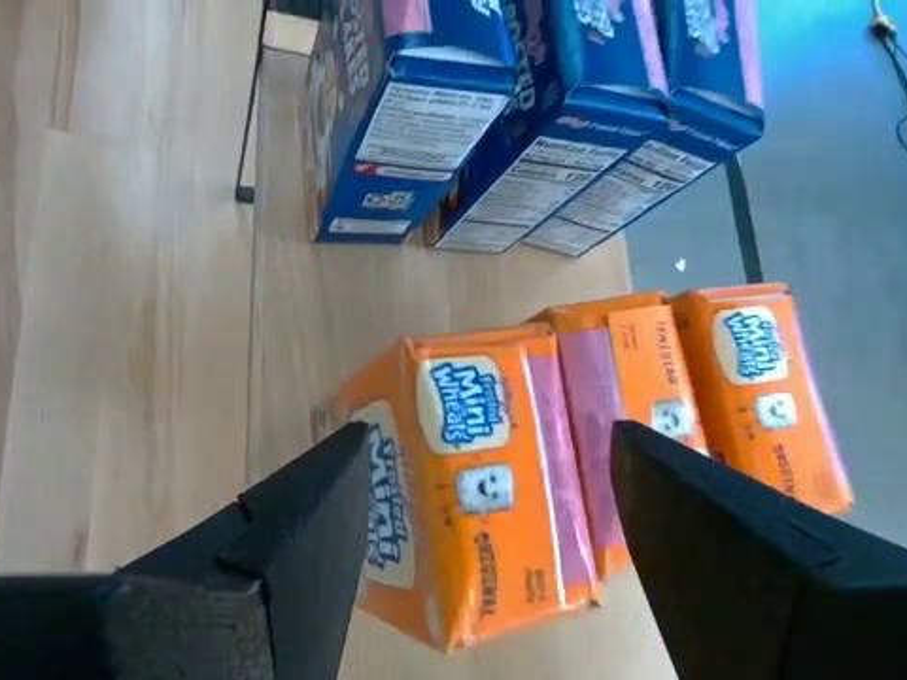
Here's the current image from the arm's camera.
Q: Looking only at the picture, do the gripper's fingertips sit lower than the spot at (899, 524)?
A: No.
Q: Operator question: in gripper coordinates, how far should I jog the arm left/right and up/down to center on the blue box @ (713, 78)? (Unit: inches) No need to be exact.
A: Move the gripper 3 inches to the right and 3 inches up.
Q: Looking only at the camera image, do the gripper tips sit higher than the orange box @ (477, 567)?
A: Yes.
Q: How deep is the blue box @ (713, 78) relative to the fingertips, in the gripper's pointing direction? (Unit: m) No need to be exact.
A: 0.13 metres more.
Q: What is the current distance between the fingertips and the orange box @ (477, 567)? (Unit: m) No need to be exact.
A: My estimate: 0.04 metres.
